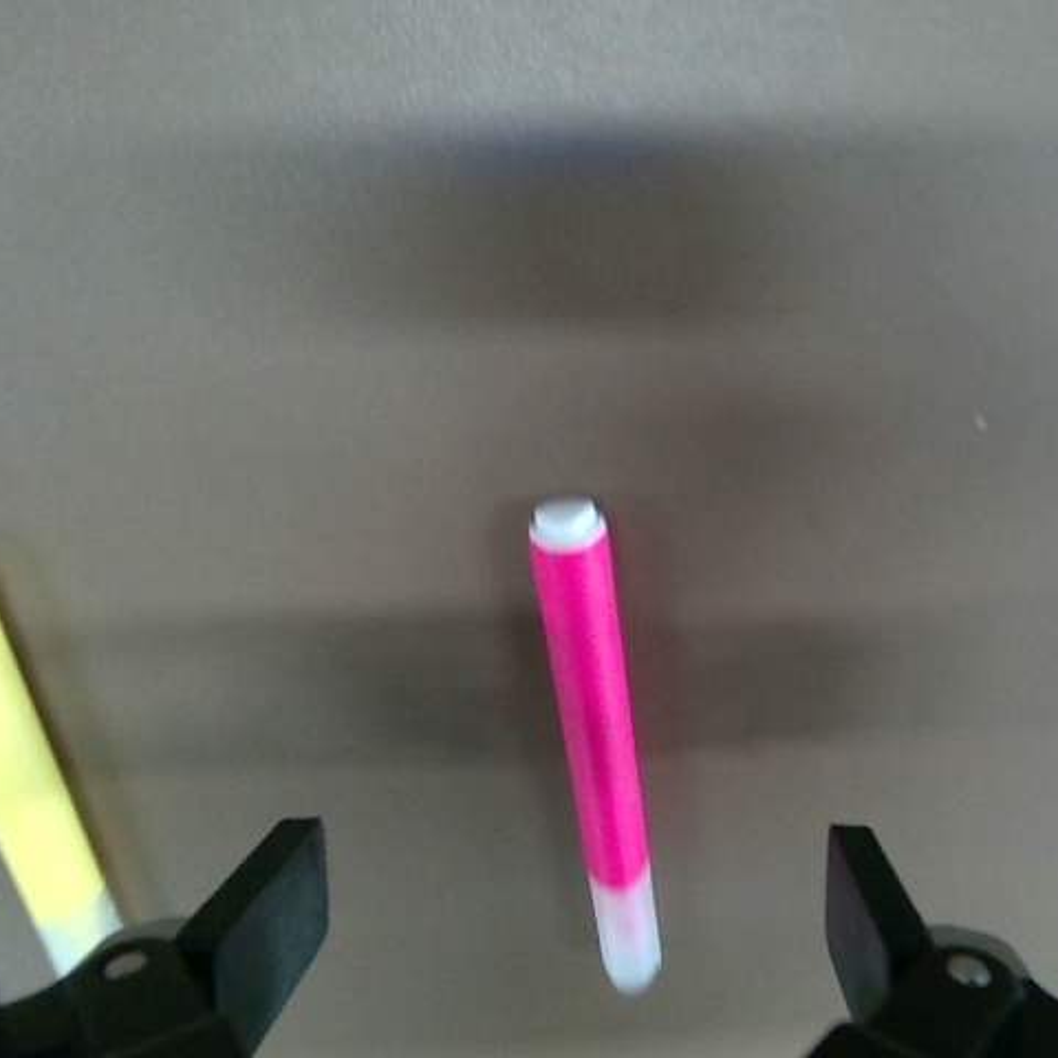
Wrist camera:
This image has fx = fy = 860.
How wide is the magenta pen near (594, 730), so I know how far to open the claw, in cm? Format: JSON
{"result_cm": 1.6}
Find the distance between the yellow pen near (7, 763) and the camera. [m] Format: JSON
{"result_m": 0.186}
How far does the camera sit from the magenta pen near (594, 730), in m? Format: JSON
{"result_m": 0.188}
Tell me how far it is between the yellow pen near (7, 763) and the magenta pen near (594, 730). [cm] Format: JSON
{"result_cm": 13.0}
